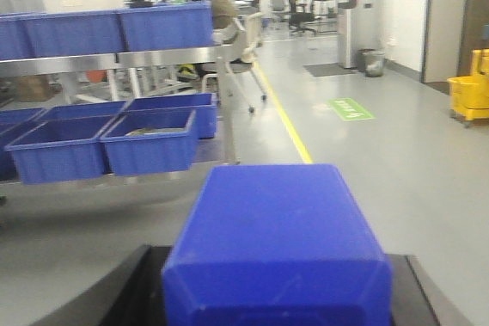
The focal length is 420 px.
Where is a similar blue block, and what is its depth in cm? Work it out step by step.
Pixel: (278, 270)
Endpoints: (164, 289), (390, 289)
Size in pixels = 390 - 164 = 226 px
Real size ≈ 4.3 cm
Depth = focal length · real size / size in pixels = 420 · 4.3 / 226 = 8.0 cm
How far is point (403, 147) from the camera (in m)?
2.917
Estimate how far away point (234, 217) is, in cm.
9.7
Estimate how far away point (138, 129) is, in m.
2.060
